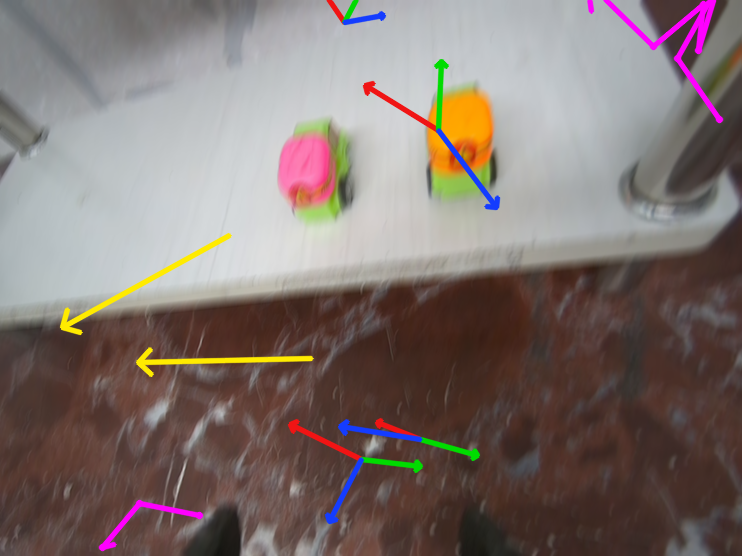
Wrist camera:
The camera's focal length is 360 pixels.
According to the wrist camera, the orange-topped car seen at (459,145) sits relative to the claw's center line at 0.081m up.
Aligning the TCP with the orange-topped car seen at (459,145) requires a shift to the right.
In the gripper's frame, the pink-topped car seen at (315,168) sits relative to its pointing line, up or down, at 0.071m up.
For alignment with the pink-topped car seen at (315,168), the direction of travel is left.
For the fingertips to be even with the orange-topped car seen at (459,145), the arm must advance 0.092m.
